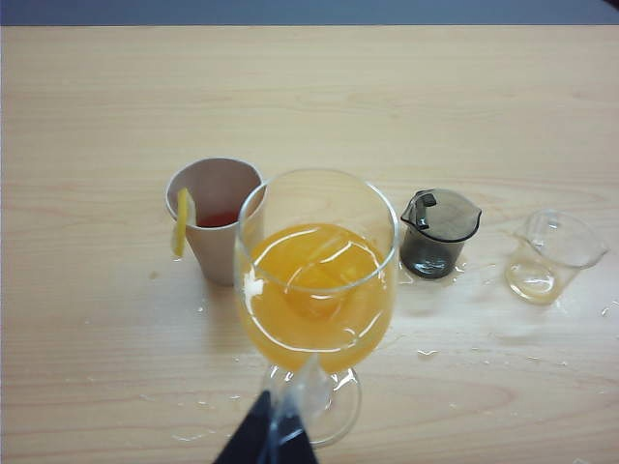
Depth-wise, which is further back, the surface at (123,146) or the yellow slice seen at (181,220)? Reply in plain English. -> Between the surface at (123,146) and the yellow slice seen at (181,220), the object deeper in the scene is the surface at (123,146).
Give me the depth of the surface at (126,118). In centimeters, please. Reply in plain English. -> The estimated depth of the surface at (126,118) from the camera is 53 centimeters.
I want to know how far the surface at (64,404) is from the camera. In centimeters, please. Reply in plain English. -> The surface at (64,404) is at a depth of 32 centimeters.
Is distance camera to the surface at (284,101) smaller than 30 centimeters? (yes/no) -> no
i need the depth for the surface at (575,364)
In centimeters, please. Reply in plain English. -> From the lens, the surface at (575,364) is about 35 centimeters away.
Say the depth of the surface at (93,180). In centimeters, please. Reply in plain English. -> The surface at (93,180) appears at a camera distance of 46 centimeters.
So is the surface at (209,196) further from the camera than 20 centimeters, would you say? (yes/no) -> yes
